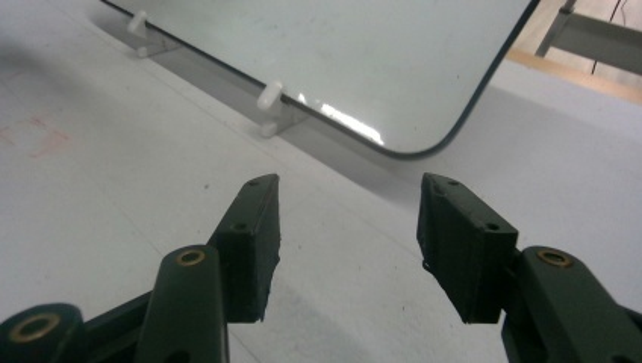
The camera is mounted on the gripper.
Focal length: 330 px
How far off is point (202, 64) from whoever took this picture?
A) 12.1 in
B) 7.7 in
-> A) 12.1 in
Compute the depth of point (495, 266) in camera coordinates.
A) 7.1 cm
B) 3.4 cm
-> A) 7.1 cm
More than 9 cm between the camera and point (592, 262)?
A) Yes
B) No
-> A) Yes
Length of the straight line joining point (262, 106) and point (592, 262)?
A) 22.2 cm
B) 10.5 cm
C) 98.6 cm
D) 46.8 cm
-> A) 22.2 cm
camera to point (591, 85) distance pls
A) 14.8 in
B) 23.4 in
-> A) 14.8 in
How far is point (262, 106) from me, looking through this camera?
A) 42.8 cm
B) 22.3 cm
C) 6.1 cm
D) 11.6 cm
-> B) 22.3 cm
